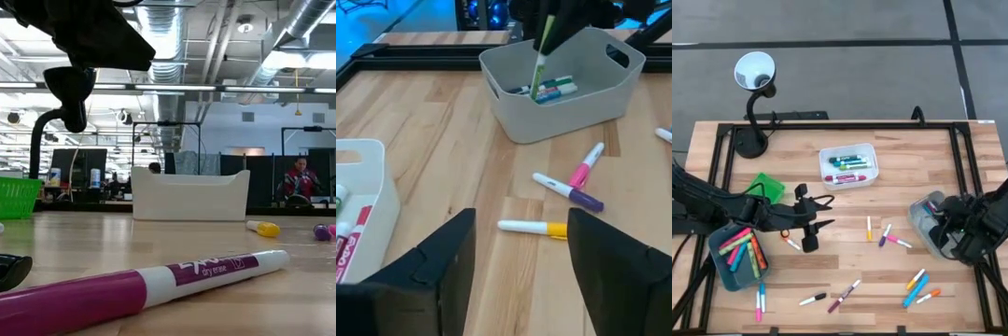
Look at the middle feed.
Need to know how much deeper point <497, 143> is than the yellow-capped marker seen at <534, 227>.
113 millimetres.
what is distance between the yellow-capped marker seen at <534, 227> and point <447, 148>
181 millimetres.
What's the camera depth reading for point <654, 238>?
306 millimetres.
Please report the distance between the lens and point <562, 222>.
326 millimetres.
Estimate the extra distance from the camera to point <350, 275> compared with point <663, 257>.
171 millimetres.
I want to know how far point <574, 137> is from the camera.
424 millimetres.
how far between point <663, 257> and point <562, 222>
259 millimetres.
